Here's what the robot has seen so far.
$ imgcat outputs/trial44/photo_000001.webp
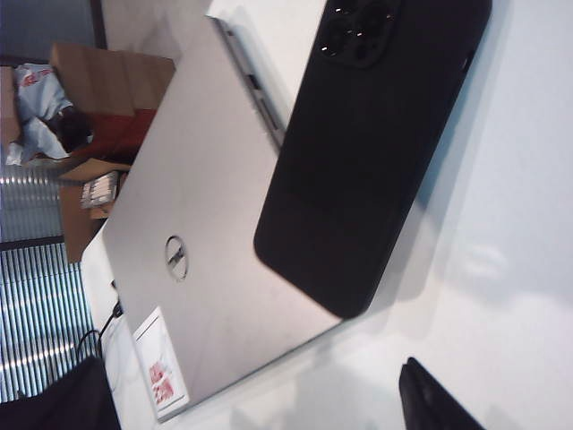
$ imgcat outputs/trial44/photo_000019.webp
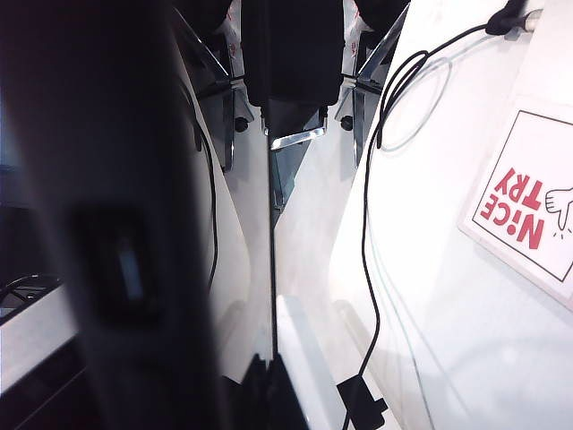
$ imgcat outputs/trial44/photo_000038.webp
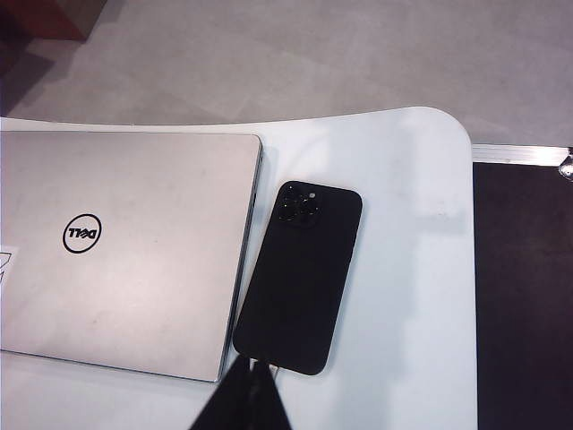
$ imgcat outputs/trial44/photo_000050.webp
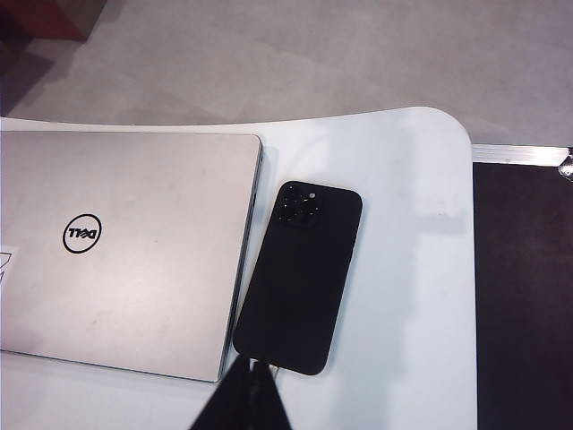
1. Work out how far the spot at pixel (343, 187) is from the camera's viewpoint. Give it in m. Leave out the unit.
0.388
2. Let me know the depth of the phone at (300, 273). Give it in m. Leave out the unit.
0.346
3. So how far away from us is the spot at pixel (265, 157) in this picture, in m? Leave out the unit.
0.416
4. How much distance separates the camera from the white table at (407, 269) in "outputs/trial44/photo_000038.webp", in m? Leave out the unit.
0.349
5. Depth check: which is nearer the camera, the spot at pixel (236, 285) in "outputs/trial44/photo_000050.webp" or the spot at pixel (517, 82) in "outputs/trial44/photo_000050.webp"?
spot at pixel (236, 285) in "outputs/trial44/photo_000050.webp"
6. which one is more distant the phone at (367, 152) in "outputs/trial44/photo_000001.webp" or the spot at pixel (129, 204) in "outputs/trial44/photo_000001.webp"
spot at pixel (129, 204) in "outputs/trial44/photo_000001.webp"
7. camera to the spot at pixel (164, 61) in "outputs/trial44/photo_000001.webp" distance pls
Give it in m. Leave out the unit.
1.772
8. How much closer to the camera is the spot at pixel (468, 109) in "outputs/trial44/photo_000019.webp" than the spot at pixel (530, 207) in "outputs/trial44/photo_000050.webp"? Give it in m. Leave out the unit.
0.198
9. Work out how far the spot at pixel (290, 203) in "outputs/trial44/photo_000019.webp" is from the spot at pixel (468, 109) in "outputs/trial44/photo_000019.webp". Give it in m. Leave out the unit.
2.461
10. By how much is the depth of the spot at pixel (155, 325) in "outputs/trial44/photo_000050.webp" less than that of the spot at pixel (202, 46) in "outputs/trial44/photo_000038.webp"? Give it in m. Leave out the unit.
1.100
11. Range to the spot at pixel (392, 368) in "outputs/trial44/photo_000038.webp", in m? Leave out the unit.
0.321
